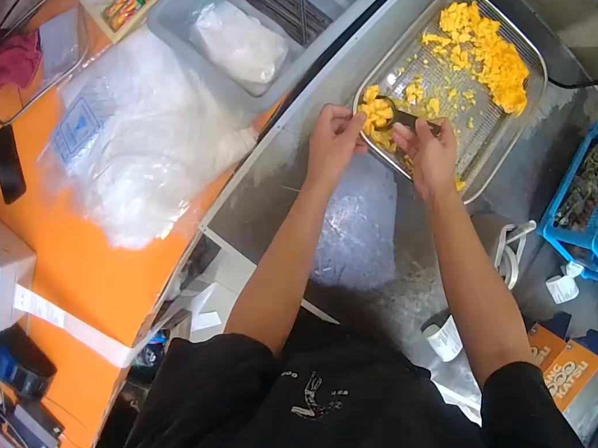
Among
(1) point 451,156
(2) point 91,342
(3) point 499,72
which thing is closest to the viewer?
(1) point 451,156

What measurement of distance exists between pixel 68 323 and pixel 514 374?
30.84 inches

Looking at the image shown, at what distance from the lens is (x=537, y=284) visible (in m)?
0.654

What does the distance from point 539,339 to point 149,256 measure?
29.81 inches

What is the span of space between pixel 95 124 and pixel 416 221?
0.623 metres

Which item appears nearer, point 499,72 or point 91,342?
point 499,72

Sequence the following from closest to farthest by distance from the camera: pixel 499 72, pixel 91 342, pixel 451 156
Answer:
pixel 451 156 < pixel 499 72 < pixel 91 342

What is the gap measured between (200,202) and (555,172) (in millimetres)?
724

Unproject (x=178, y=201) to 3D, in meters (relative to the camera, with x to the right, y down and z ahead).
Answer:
(-0.214, -0.036, 0.602)

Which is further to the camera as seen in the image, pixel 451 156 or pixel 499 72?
pixel 499 72

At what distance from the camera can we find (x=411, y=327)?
0.643 meters

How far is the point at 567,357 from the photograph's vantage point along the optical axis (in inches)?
22.91

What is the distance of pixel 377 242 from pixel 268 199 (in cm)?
20.3

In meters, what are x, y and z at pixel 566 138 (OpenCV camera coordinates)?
(0.587, -0.184, 0.606)

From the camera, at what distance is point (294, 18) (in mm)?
543

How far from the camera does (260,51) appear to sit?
55.9cm

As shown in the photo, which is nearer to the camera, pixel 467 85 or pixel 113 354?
pixel 467 85

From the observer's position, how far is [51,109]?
56.6 cm

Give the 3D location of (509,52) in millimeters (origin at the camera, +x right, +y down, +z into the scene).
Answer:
(392, -326, 529)

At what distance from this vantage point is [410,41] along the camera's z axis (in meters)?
0.552

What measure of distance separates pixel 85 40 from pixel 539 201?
3.291 feet

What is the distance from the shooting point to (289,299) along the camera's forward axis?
1.457 feet

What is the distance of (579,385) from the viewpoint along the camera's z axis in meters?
0.502
